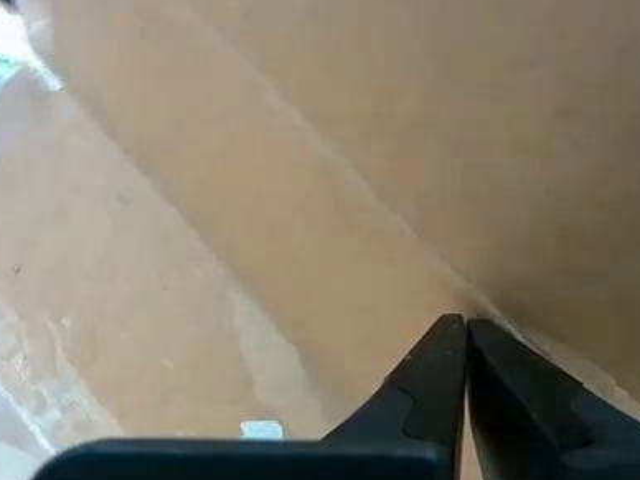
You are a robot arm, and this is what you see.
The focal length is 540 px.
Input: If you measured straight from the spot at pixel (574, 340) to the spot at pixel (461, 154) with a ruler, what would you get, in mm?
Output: About 47 millimeters
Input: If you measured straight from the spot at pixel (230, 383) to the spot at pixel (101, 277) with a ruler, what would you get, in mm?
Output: About 52 millimeters
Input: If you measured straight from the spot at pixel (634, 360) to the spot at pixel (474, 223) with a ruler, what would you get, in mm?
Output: About 44 millimeters
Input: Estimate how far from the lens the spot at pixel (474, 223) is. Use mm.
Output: About 107 millimeters
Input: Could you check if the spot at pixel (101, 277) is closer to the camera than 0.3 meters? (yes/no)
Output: Yes
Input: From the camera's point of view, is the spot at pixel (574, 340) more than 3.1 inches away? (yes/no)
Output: Yes
